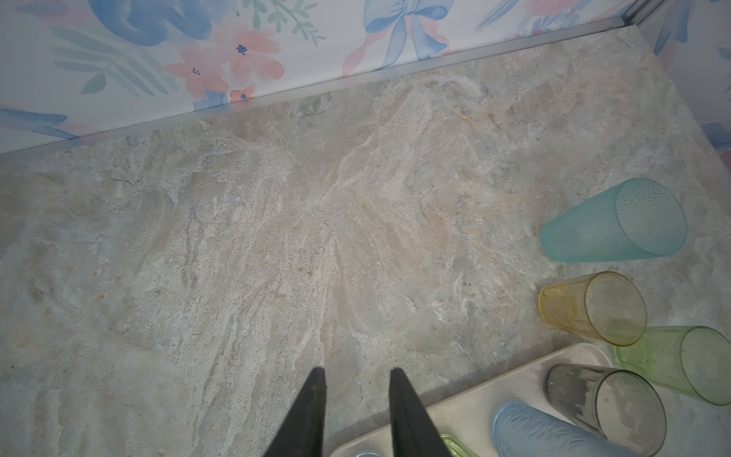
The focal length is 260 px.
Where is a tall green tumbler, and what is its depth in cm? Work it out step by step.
Location: (628, 224)
Endpoints: (609, 189), (616, 260)
Size in the image = √((616 - 609)² + (260 - 189)²) = 71 px
Physical size ≈ 7.6 cm
Distance from the camera = focal length × physical size / size in the image = 260 × 7.6 / 71 = 27.8 cm
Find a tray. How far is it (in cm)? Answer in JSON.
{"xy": [463, 414], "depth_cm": 31.0}
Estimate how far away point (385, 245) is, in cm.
35.3
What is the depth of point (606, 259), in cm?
30.5
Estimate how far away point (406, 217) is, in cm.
36.6
